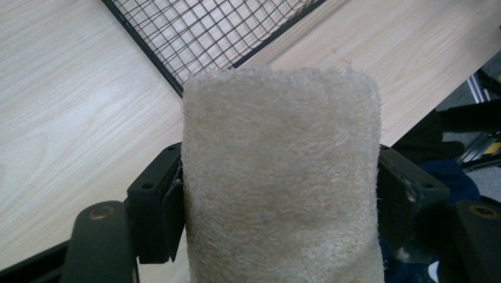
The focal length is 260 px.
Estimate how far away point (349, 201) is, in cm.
6.6
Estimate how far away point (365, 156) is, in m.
0.067
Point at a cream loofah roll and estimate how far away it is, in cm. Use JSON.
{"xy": [280, 138], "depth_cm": 6.2}
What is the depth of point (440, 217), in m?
0.068
